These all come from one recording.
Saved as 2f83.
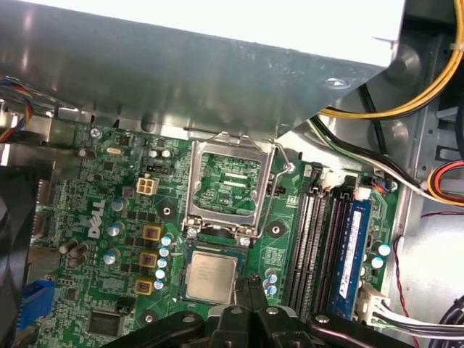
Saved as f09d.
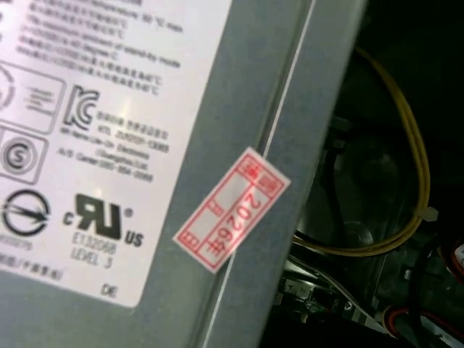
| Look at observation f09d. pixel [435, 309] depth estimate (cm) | 19 |
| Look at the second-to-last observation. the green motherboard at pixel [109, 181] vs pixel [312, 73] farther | green motherboard at pixel [109, 181] |
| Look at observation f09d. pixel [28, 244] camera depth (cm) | 4 |
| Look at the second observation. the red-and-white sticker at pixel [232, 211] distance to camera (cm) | 4 |
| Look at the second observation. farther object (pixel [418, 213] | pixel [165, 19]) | pixel [418, 213] |
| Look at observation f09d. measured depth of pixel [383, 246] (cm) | 12 |
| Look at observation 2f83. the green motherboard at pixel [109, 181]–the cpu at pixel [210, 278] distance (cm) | 9 |
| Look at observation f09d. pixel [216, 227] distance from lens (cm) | 4 |
